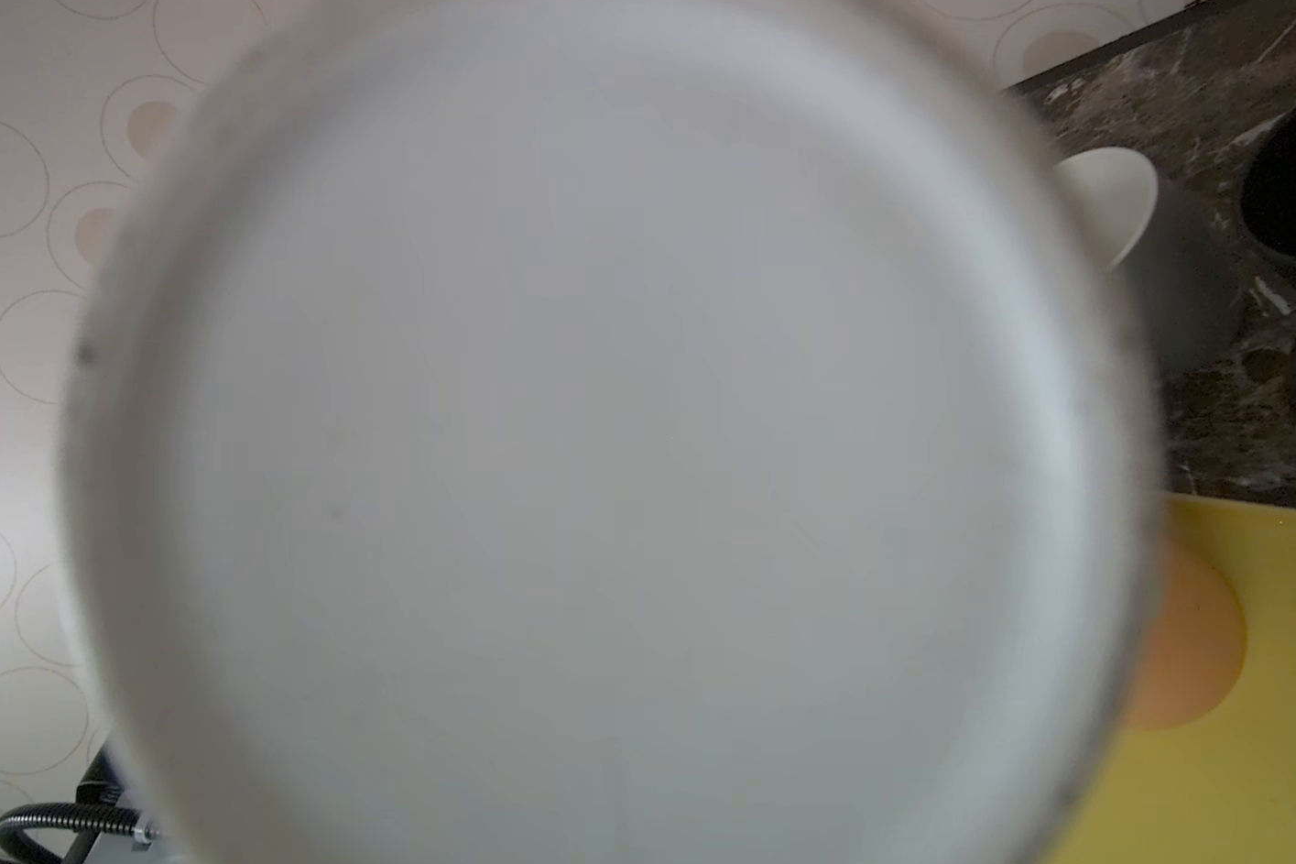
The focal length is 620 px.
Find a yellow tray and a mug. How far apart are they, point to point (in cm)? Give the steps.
Yellow tray: pixel (1266, 826), depth ≈ 23.2 cm
Mug: pixel (1144, 215), depth ≈ 26.6 cm
Gap across the image ≈ 22.7 cm
Depth gap = 26.6 - 23.2 = 3.4 cm
Distance = sqrt(gap across the image^2 + depth gap^2) = sqrt(22.7^2 + 3.4^2) = 23.0 cm
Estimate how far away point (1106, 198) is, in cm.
29.5
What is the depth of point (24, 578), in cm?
60.8
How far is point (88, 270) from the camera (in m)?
0.609
